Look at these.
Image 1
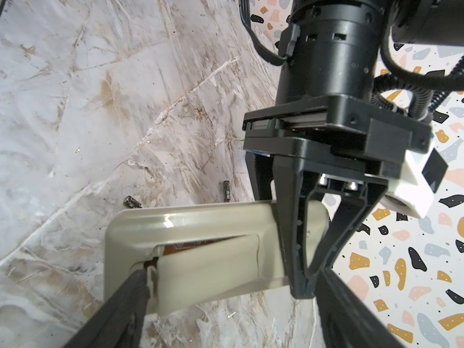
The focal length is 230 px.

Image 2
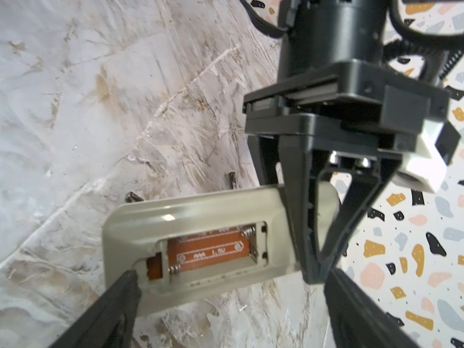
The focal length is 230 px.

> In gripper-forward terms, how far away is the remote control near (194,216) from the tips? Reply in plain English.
2.0 cm or so.
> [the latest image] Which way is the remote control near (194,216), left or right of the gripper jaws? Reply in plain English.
Left, as far as I can tell.
